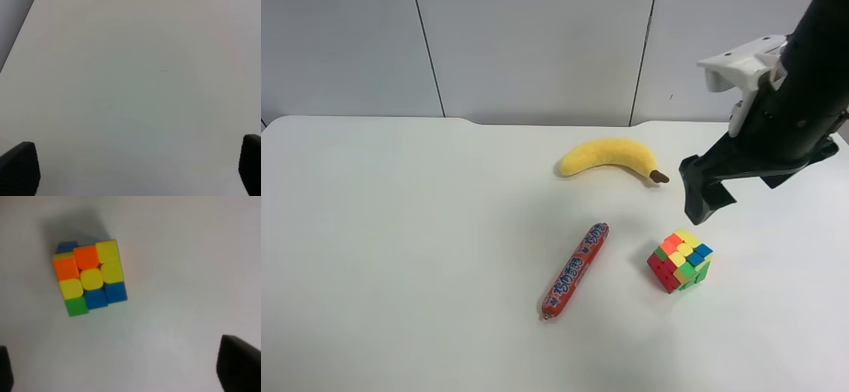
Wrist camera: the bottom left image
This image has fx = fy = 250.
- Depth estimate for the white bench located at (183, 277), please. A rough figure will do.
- approximately 29 cm
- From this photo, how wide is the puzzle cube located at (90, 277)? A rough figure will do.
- approximately 5 cm
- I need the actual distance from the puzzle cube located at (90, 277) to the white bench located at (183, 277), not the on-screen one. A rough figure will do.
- approximately 12 cm
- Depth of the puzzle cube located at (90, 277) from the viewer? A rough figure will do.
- approximately 21 cm
